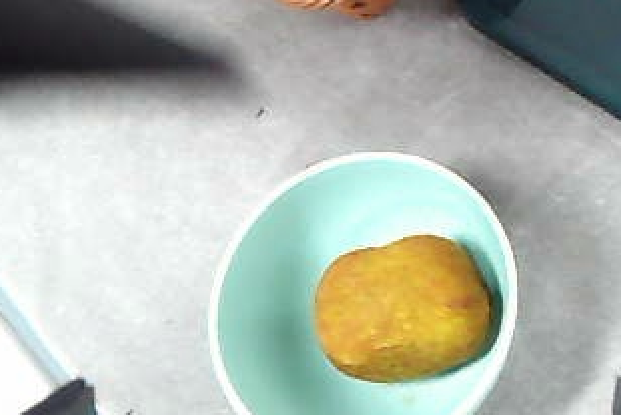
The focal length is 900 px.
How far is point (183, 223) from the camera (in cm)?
44.4
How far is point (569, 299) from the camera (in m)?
0.369
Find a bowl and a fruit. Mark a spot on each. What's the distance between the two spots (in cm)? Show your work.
Bowl: at (349, 201), depth ≈ 38.3 cm
Fruit: at (403, 305), depth ≈ 34.1 cm
Difference in the image plane ≈ 4.4 cm
Depth difference = 38.3 − 34.1 = 4.2 cm
Total distance = √(difference in the image plane² + depth difference²) = √(4.4² + 4.2²) = 6.1 cm
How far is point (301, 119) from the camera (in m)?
0.447
